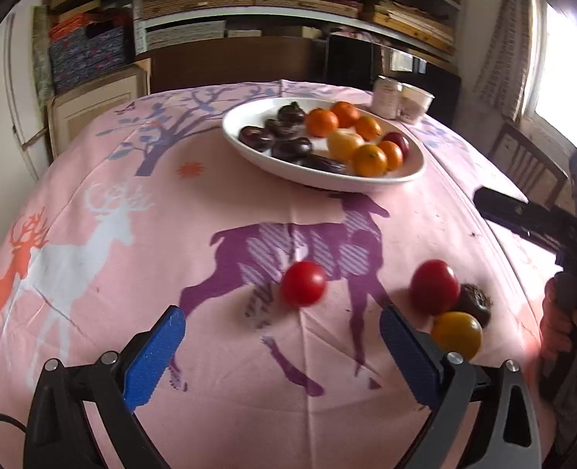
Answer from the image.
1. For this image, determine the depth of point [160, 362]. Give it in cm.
7.7
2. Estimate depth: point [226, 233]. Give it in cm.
18.3
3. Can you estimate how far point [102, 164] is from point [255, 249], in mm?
258
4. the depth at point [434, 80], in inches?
41.6
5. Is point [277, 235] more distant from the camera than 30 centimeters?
No
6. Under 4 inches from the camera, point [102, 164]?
No
